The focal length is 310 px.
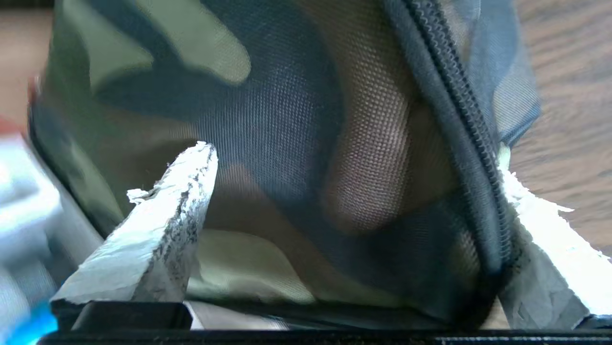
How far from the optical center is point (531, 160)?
0.205 metres

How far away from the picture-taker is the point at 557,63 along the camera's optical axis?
0.178 meters

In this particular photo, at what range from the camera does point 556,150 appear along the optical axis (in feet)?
0.640

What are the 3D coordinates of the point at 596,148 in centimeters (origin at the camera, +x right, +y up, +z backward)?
(17.3, 1.5, -18.3)

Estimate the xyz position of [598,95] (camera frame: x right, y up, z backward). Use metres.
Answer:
(0.165, 0.045, -0.173)

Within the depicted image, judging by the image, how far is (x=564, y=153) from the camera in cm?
19.3

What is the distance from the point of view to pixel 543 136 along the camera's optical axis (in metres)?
0.196

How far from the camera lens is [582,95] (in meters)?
0.177

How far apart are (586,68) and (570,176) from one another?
0.219 feet

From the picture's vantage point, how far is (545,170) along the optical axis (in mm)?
203

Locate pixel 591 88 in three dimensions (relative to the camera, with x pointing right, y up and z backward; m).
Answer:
(0.162, 0.049, -0.174)

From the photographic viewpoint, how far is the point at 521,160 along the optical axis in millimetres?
209

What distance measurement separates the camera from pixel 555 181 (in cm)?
20.2
